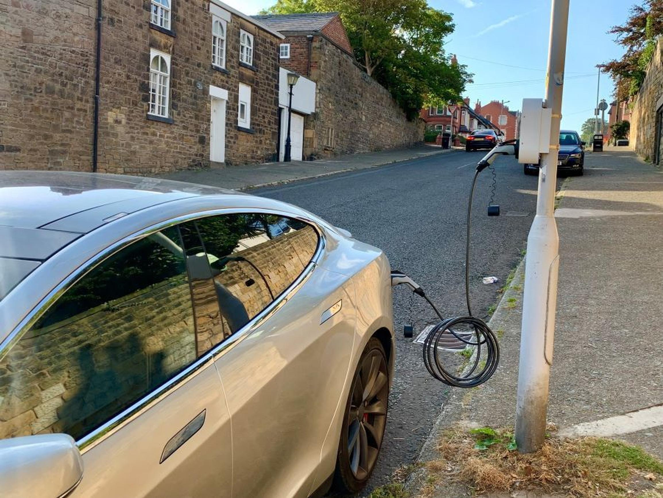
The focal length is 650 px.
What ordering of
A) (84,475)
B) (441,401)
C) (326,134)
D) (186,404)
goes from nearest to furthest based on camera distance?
(84,475) < (186,404) < (441,401) < (326,134)

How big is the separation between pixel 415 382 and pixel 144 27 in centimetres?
1691

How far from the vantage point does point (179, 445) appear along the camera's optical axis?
6.39 feet

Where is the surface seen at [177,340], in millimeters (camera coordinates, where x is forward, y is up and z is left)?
(2141, -302, 509)

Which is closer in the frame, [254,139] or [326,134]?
[254,139]

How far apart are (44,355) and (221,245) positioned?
3.04 feet

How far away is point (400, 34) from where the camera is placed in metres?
43.0

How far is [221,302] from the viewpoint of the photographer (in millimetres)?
2383

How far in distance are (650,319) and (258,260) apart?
455 centimetres

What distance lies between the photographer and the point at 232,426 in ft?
7.11

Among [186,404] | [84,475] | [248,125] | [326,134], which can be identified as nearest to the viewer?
[84,475]

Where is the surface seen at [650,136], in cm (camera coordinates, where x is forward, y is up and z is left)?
(2662, 464, -1317)

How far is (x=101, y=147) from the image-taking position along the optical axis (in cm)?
1752

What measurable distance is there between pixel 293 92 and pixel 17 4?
14.9 meters

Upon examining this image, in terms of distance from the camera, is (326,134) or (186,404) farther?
(326,134)

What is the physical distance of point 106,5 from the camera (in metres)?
17.2

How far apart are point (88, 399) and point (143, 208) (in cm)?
76

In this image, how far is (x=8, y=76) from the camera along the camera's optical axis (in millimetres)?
14820

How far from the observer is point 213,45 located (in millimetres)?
22562

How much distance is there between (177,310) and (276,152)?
83.5ft

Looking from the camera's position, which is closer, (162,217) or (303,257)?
(162,217)

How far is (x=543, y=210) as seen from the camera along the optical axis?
3.44 meters

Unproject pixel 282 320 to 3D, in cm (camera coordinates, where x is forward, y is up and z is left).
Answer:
(261, -29, 20)
